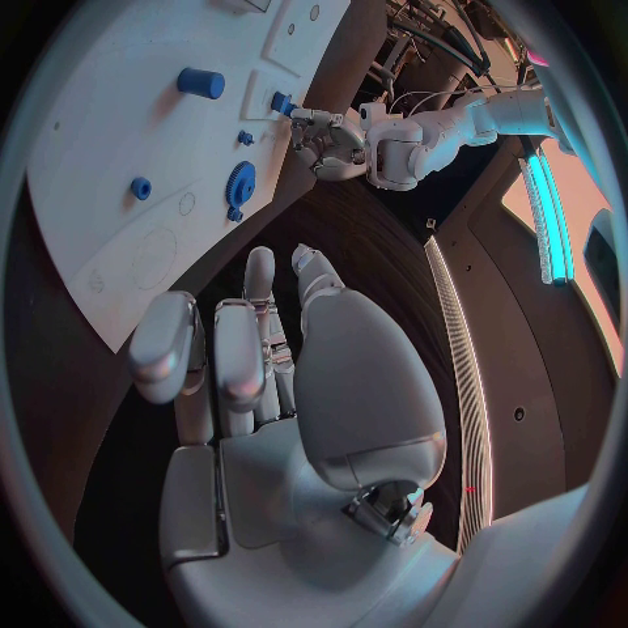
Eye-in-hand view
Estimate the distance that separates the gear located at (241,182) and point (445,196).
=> 332.6 cm.
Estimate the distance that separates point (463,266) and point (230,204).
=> 235.7 cm.
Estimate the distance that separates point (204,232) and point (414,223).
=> 290.9 cm.
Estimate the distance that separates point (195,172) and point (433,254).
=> 285.1 cm.
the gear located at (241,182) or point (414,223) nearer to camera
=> The gear located at (241,182).
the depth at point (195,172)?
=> 14.6 cm.
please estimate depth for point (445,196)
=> 213.6 cm.
